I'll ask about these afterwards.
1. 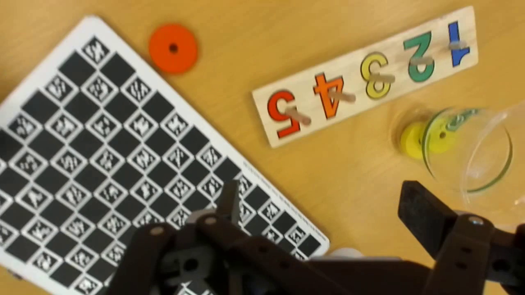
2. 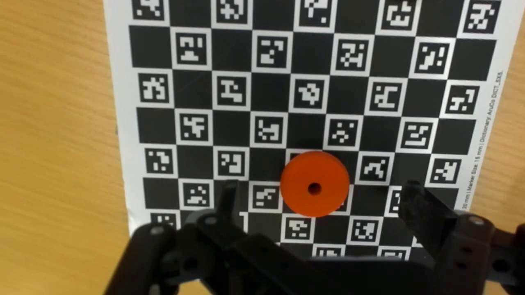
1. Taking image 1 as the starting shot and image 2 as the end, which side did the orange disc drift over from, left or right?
Left.
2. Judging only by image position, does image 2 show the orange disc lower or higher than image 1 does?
Lower.
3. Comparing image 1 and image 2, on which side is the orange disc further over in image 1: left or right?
Left.
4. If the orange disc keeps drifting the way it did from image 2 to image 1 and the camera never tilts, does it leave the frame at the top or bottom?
Top.
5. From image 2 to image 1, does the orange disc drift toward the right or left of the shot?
Left.
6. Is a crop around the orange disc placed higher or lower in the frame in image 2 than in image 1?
Lower.
